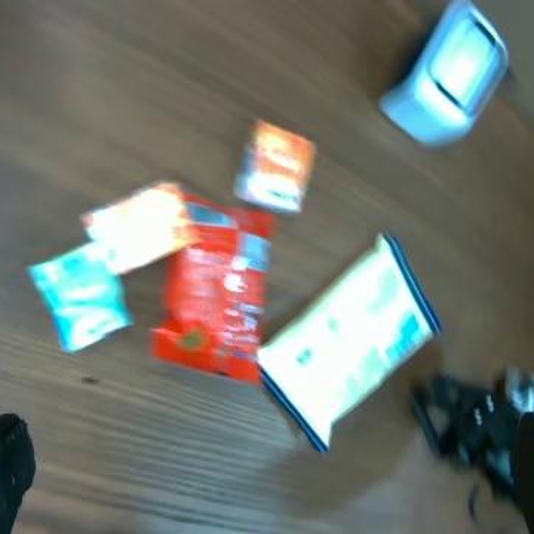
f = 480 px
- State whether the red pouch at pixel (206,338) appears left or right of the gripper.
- Left
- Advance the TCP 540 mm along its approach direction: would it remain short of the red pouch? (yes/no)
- No
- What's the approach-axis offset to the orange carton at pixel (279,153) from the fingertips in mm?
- About 384 mm
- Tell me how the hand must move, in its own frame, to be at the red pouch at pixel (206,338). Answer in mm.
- 55 mm to the left, 162 mm down, 271 mm forward
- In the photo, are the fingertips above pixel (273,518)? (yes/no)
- Yes
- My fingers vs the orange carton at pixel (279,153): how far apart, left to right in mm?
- 7 mm to the right
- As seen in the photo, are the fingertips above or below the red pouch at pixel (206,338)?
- Below
